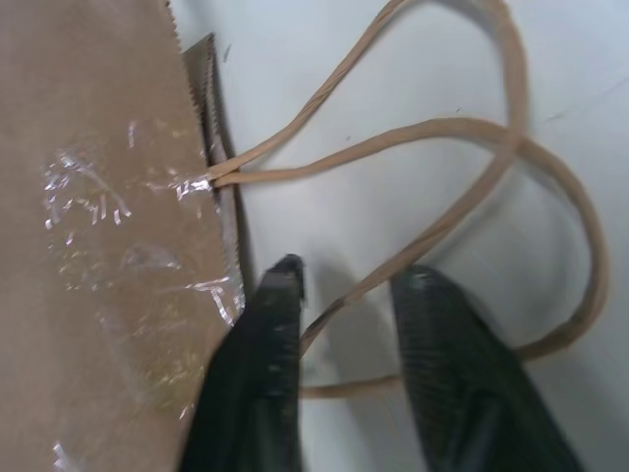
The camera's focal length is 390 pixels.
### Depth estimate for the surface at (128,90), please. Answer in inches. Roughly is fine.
The depth is 5 in.

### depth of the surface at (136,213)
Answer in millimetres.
128 mm, roughly.

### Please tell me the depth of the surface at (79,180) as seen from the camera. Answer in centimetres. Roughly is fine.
Depth: 13 cm.

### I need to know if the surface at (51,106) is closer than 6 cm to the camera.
no

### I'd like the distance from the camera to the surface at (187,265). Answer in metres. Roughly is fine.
Estimated at 0.13 m.

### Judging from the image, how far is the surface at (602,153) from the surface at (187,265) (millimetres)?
Estimated: 117 mm.

